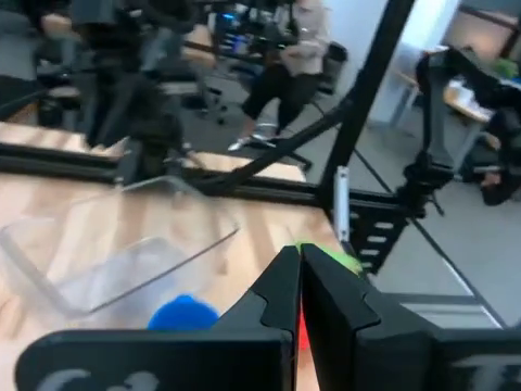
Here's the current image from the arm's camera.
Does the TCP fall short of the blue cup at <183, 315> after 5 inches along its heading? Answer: yes
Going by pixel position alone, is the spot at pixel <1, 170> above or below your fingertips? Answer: above
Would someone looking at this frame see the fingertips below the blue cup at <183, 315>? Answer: no
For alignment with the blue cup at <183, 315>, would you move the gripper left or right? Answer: left
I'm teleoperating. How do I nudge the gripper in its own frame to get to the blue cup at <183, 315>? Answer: left by 4.2 inches, down by 8.4 inches, forward by 9.6 inches
